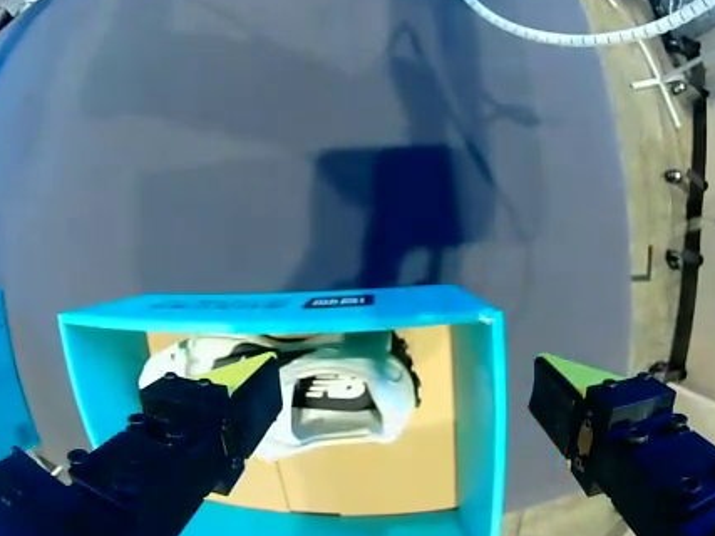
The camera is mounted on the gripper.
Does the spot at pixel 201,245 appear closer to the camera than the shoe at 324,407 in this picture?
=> No.
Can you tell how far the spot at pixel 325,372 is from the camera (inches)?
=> 10.9 inches.
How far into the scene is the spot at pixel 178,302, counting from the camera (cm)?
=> 31.6 centimetres.
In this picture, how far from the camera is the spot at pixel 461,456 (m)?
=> 0.346 metres.
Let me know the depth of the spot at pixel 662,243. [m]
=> 1.064 metres.
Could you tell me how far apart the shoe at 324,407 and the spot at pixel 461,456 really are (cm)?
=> 16.7 centimetres.
